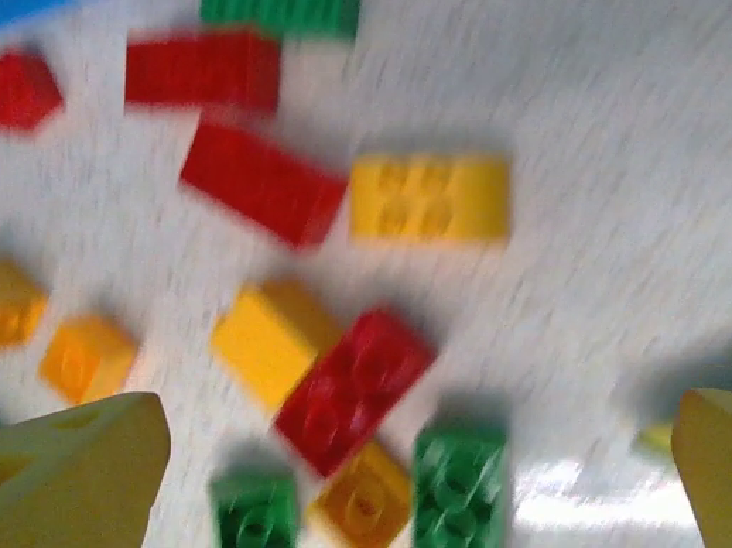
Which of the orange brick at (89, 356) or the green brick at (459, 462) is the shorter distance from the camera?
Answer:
green brick
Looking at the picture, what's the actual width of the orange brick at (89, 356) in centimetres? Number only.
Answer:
3.7
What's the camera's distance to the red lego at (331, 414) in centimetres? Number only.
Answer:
20.9
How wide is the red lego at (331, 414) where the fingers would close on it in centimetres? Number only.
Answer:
3.1
